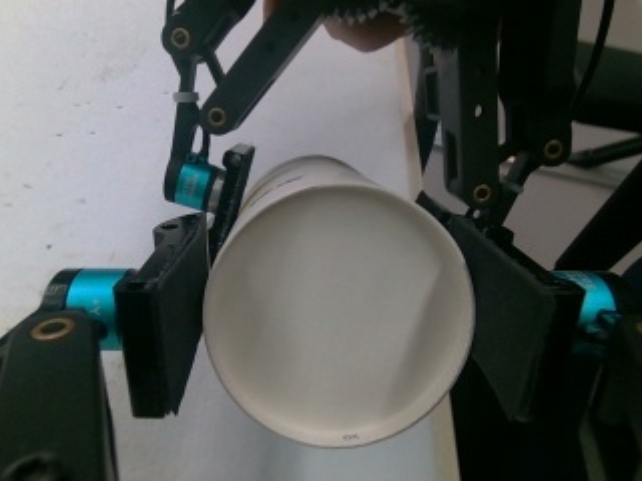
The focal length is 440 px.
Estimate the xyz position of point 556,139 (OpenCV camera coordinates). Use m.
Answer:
(0.069, -0.030, 0.132)

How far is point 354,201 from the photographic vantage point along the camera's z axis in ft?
0.277

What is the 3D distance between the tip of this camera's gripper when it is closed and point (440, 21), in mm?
72

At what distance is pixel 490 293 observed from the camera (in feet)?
0.295

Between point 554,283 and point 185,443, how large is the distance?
6.37 inches

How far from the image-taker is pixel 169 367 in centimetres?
7.7

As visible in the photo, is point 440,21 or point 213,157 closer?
point 440,21

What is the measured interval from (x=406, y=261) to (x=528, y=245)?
1065mm

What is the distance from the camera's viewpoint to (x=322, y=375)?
0.088 m

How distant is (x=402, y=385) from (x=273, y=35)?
9.3 cm

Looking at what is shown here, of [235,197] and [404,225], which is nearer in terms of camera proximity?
[404,225]

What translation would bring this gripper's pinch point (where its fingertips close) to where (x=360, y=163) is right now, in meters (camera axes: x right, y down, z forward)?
(0.024, -0.059, 0.179)

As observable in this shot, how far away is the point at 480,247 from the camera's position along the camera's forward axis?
0.310 feet

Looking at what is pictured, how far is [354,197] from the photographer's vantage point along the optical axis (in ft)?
0.277

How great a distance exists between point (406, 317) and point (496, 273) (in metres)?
0.020

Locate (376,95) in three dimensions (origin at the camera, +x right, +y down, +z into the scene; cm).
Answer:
(4.2, -11.1, 33.6)

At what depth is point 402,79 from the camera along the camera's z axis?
35.2cm

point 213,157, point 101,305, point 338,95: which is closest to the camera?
point 101,305

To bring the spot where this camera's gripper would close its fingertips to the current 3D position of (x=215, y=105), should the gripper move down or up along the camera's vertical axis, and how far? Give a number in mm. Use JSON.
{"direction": "up", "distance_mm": 45}

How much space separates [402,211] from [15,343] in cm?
6.9

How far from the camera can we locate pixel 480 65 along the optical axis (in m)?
0.121

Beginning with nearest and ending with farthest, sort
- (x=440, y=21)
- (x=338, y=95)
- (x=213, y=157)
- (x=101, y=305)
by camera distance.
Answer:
(x=101, y=305) → (x=440, y=21) → (x=213, y=157) → (x=338, y=95)

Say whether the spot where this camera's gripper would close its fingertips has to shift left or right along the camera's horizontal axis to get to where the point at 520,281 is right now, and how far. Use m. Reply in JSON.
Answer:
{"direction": "right", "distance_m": 0.035}

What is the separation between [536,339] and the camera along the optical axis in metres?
0.077

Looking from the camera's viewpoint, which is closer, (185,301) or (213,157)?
(185,301)

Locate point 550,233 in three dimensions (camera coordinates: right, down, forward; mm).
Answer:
(547, -17, 1079)
